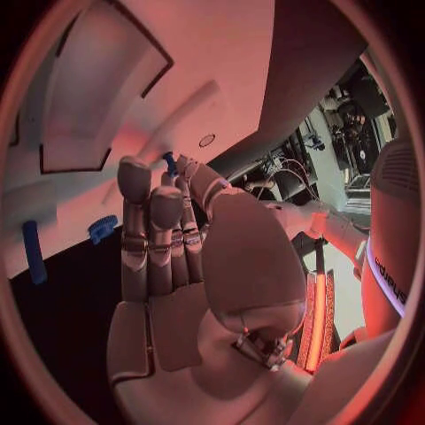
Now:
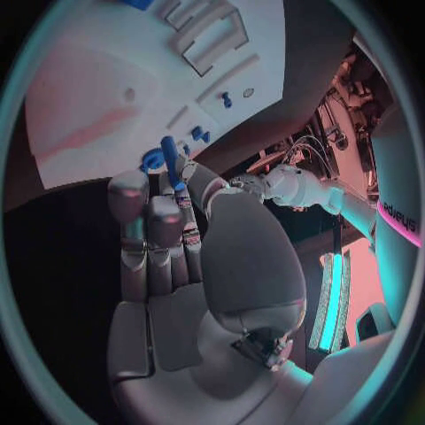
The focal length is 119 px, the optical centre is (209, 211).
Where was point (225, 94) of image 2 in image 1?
[168, 154]
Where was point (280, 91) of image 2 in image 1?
[256, 124]
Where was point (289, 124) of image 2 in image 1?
[267, 146]
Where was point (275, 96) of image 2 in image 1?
[250, 128]
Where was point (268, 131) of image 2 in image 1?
[243, 158]
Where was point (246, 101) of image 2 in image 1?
[207, 146]
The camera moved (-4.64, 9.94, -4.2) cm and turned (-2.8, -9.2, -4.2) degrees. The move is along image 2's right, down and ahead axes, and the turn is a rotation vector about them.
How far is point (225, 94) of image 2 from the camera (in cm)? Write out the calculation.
Same point in image 1: (168, 154)
Lens distortion: too large to triangulate
Depth ~ 16.0 cm
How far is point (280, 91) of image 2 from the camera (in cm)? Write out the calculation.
Same point in image 1: (256, 124)
Lens distortion: too large to triangulate
Depth ~ 19.1 cm
